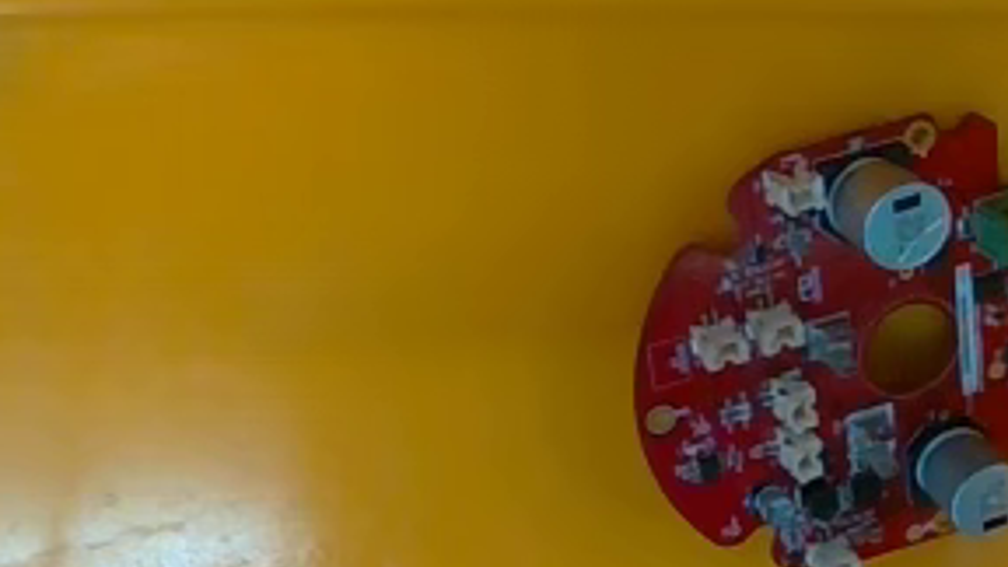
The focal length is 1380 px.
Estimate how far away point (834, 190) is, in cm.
23.7
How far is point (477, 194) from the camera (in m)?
0.256
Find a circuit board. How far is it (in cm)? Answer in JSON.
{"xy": [775, 379], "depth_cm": 25.5}
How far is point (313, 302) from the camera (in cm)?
26.4
